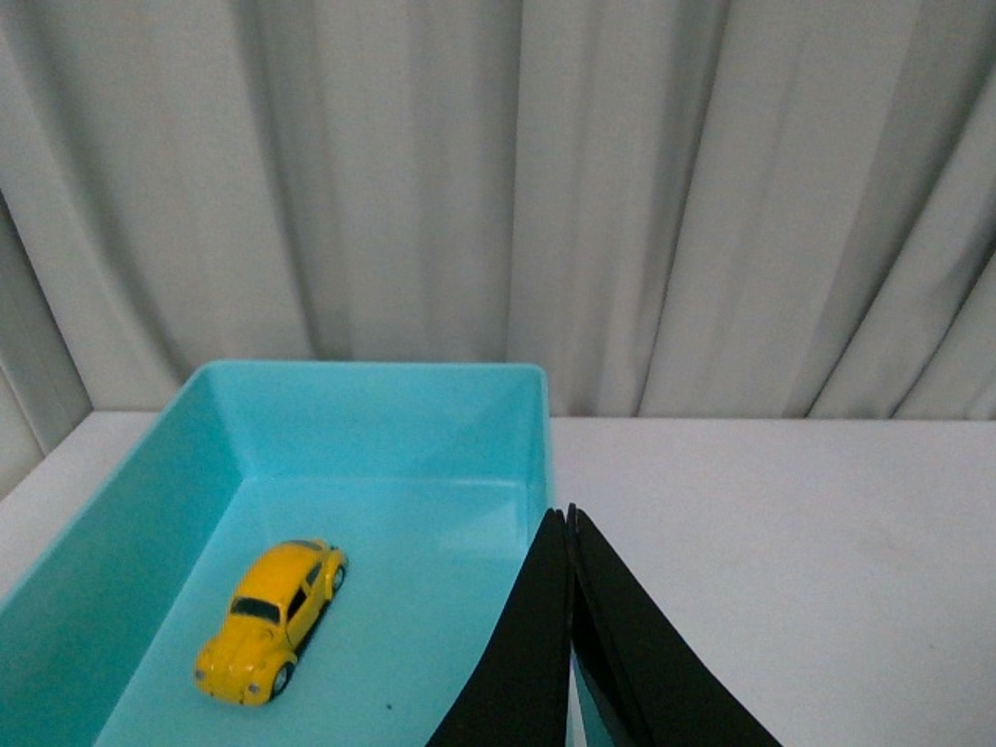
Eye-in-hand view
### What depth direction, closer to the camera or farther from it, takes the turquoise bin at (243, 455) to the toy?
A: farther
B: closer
B

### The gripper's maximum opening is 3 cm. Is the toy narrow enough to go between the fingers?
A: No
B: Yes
A

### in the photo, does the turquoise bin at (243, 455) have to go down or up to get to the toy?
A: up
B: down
B

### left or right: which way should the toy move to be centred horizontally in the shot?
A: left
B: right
B

